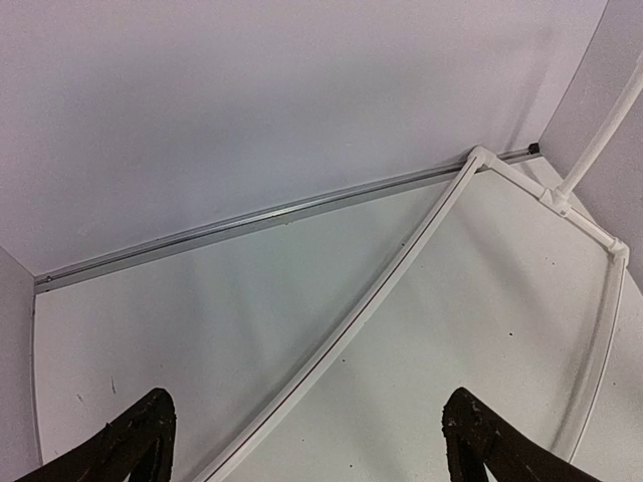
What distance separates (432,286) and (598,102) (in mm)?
551

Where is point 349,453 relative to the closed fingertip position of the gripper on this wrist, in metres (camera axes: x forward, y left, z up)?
(0.269, -0.044, -0.218)

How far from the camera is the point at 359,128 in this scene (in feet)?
1.674

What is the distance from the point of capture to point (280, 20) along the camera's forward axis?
1.099 feet

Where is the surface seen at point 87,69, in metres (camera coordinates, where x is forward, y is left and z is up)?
(0.293, 0.250, 0.184)

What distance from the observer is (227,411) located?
391mm

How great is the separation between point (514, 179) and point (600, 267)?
0.258 metres

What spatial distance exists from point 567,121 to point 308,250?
660mm

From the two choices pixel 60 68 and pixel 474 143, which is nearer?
pixel 60 68

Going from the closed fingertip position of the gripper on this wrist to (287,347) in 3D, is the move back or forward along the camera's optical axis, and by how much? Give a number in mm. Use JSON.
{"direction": "forward", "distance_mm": 348}

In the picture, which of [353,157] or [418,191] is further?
[418,191]

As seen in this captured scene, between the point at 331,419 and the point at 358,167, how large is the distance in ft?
1.327

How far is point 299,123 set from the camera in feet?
1.535

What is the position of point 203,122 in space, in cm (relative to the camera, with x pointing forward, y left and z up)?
(41.2, 14.2, 14.6)

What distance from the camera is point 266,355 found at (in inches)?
17.11

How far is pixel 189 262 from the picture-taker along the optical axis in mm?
514

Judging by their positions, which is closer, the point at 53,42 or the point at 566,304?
the point at 53,42

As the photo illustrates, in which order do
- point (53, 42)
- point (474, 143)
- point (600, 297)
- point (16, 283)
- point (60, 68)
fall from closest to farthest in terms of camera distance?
point (53, 42) → point (60, 68) → point (16, 283) → point (600, 297) → point (474, 143)

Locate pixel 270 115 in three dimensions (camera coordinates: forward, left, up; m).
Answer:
(0.442, 0.057, 0.161)

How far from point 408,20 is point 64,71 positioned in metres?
0.424

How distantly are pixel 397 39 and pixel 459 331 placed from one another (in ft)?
1.369

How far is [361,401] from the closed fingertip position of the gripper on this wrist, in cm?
35.3

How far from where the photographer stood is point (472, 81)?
1.627 ft

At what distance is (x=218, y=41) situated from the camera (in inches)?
13.07

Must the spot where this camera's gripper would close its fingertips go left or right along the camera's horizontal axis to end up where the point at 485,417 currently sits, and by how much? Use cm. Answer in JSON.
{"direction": "right", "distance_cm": 4.5}

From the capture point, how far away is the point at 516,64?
48.6 centimetres

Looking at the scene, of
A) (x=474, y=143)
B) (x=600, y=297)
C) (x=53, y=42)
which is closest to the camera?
(x=53, y=42)
